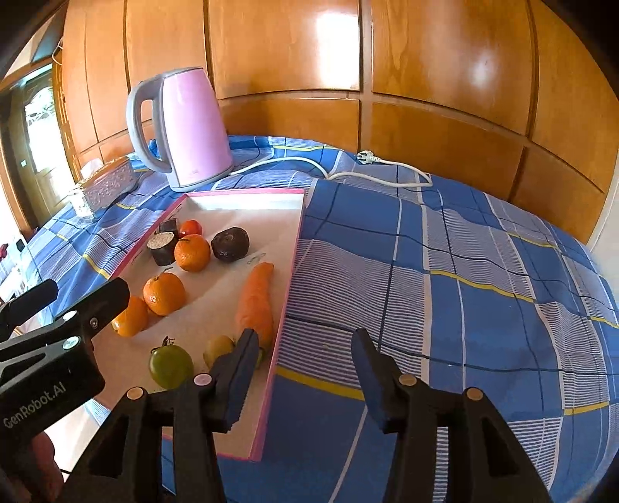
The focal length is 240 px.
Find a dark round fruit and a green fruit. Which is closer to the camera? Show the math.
Dark round fruit: pixel (231, 245), depth ≈ 23.3 cm
Green fruit: pixel (170, 365), depth ≈ 13.1 cm
Depths: 13.1 < 23.3
Closer to the camera: green fruit
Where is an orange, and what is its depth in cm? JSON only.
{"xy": [164, 290], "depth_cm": 17.8}
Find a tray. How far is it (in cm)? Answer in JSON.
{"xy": [269, 213], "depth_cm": 30.8}
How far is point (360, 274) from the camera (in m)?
0.236
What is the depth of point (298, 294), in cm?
21.3
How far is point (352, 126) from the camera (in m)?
0.442
